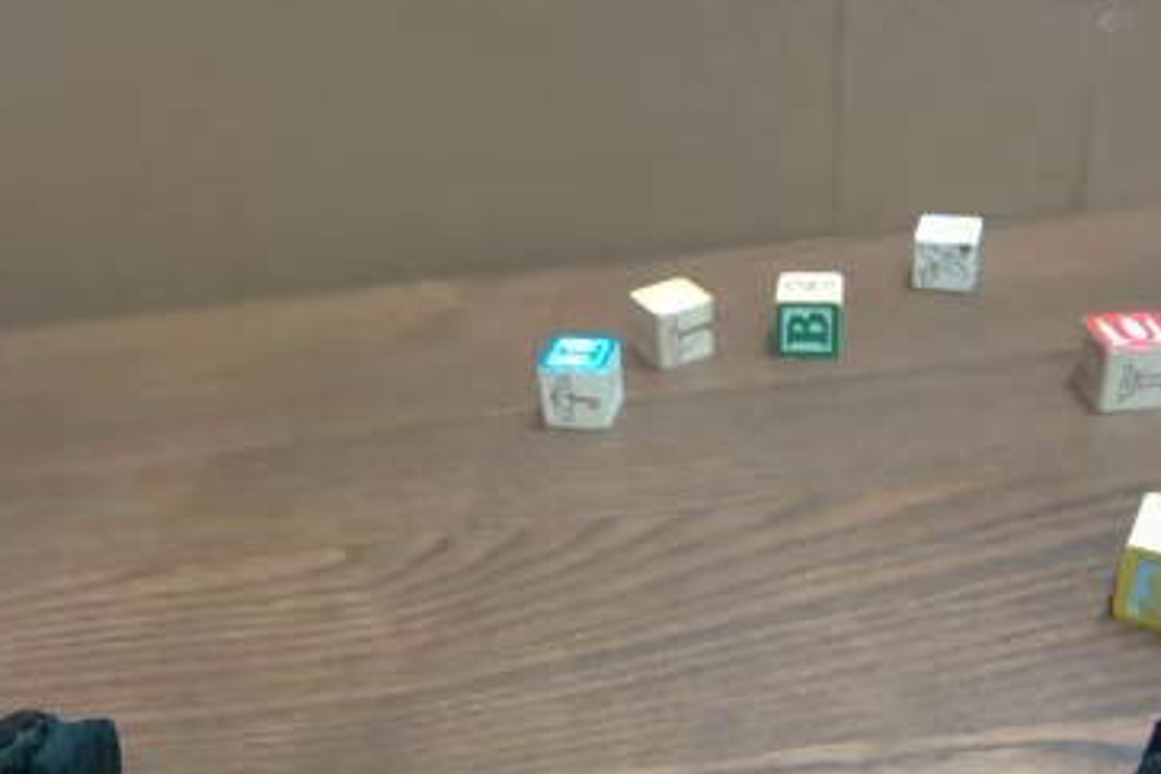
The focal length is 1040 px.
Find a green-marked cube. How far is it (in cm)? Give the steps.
Position in the image: (807, 289)
Edge pixels: (809, 273), (809, 356)
Size in pixels = 356 - 273 = 83 px
Actual size ≈ 4.0 cm
Depth = focal length × actual size / size in pixels = 1040 × 4.0 / 83 = 50.1 cm
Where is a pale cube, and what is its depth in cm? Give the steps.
Position in the image: (1133, 350)
Edge pixels: (1127, 311), (1127, 410)
Size in pixels = 410 - 311 = 99 px
Actual size ≈ 4.1 cm
Depth = focal length × actual size / size in pixels = 1040 × 4.1 / 99 = 43.1 cm
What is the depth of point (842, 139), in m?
0.60
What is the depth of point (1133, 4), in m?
0.57
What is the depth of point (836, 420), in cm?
44.7
